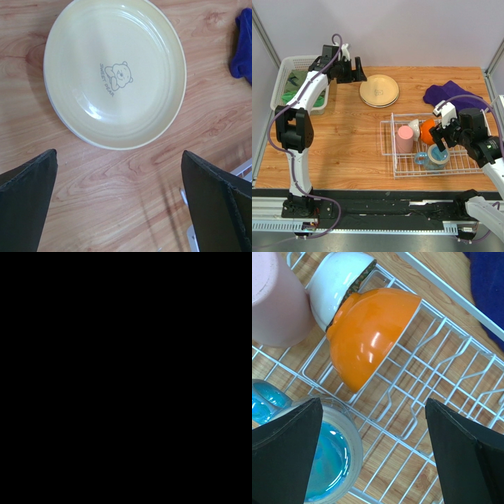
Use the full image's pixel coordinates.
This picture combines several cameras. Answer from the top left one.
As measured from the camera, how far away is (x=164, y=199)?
1.220 ft

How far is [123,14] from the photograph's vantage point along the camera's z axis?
30.0 centimetres

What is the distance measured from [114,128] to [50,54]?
0.122 meters

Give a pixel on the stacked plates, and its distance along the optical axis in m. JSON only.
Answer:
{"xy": [114, 74], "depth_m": 0.306}

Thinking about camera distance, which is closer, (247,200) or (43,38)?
(247,200)

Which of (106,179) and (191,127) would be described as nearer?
(106,179)

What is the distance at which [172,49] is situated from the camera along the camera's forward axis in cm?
33.2

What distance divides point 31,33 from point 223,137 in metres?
0.361

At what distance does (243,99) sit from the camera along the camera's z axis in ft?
1.460

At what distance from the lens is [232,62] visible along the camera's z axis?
0.406 m

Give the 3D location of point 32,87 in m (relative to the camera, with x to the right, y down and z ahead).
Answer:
(-0.114, -0.046, 0.272)

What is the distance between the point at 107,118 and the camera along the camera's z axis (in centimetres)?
30.5

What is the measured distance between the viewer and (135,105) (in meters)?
0.323

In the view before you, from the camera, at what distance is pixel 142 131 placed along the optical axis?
1.058 ft

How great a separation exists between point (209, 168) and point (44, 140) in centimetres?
22.4

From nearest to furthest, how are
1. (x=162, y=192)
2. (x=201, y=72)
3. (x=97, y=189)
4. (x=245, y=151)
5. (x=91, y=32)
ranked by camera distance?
(x=91, y=32) < (x=97, y=189) < (x=162, y=192) < (x=201, y=72) < (x=245, y=151)

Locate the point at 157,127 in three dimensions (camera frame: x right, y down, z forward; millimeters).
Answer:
(44, 2, 327)

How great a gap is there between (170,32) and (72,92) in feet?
0.537
